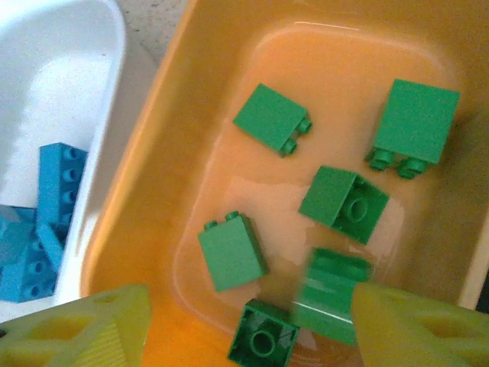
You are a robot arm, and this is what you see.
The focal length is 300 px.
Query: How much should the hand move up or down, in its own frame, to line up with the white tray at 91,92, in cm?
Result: It's 3.4 cm up.
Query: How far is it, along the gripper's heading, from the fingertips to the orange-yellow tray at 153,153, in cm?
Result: Looks like 8.5 cm.
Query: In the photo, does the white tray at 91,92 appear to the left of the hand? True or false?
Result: true
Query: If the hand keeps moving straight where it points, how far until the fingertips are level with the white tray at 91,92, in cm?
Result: 18.6 cm more.
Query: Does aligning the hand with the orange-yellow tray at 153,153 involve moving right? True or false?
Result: false
